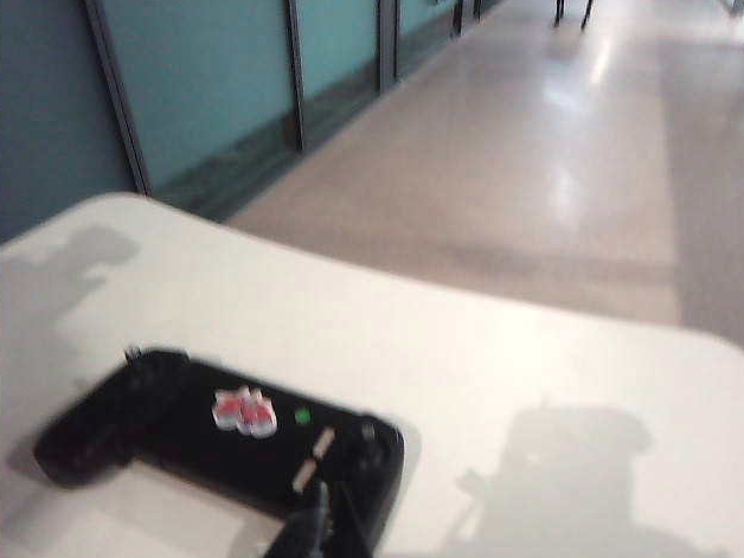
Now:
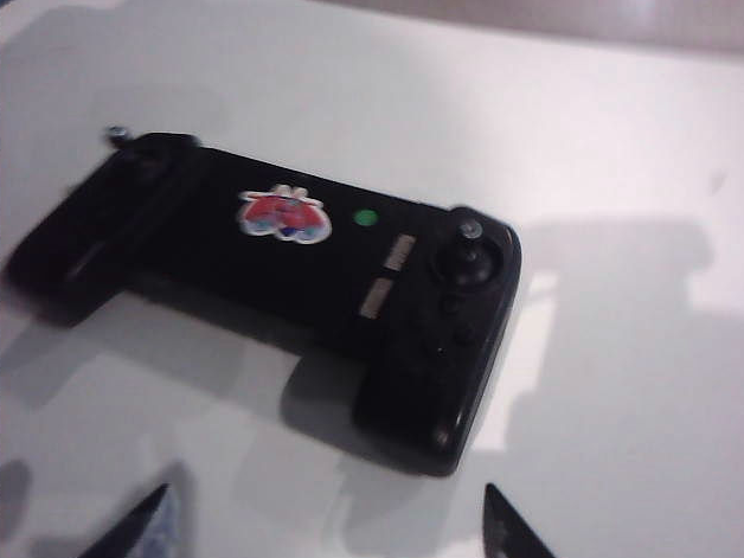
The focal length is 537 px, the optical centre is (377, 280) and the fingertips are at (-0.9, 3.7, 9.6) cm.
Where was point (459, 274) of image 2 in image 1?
[361, 461]
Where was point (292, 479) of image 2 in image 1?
out of view
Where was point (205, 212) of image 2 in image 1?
[188, 407]
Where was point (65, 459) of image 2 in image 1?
out of view
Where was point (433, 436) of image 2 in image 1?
out of view
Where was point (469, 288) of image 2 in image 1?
[368, 472]
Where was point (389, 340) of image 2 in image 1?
[311, 508]
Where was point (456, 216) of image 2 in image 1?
[362, 421]
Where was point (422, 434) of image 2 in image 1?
out of view
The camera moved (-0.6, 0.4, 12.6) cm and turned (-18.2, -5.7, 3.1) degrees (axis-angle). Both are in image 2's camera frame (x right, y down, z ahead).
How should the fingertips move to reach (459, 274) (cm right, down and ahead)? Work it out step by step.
Same point in image 1: (361, 461)
Lens distortion: small
With the camera's turn undone = (361, 461) rotated by (18.2, 5.7, -3.1) degrees = (419, 283)
Shift in x = 419 - 459 = -40 px
Pixels from centre = 419 - 377 = 42 px
Depth = (focal length × move right - pixels from centre × move ahead) / shift = (537 × (-0.6) - 42 × 12.6) / (-40) = (-322.2 - 529.2) / (-40) = -851.4 / (-40) = 21.3 cm
Right of the camera = (x - centre x) × depth / focal length = (459 - 377) × 21.3 / 537 = 3.3 cm
Down from the camera = (y - centre y) × depth / focal length = (274 - 280) × 21.3 / 537 = -0.2 cm
From the fingertips = (right, down, depth) - fingertips = (3.3, -0.2, 21.3) - (-0.9, 3.7, 9.6) = (4.2, -3.9, 11.7) cm
Would closing now pinch that exact spot? no
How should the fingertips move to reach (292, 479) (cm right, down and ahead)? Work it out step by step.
Same point in image 1: out of view, so can't triangulate
Depth by eye ≈ 20.8 cm
Right of the camera = (x - centre x) × depth / focal length = (292 - 377) × 20.8 / 537 = -3.3 cm
Down from the camera = (y - centre y) × depth / focal length = (479 - 280) × 20.8 / 537 = 7.7 cm
From the fingertips = (right, down, depth) - fingertips = (-3.3, 7.7, 20.8) - (-0.9, 3.7, 9.6) = (-2.4, 4.0, 11.2) cm
Would closing now pinch that exact spot? no
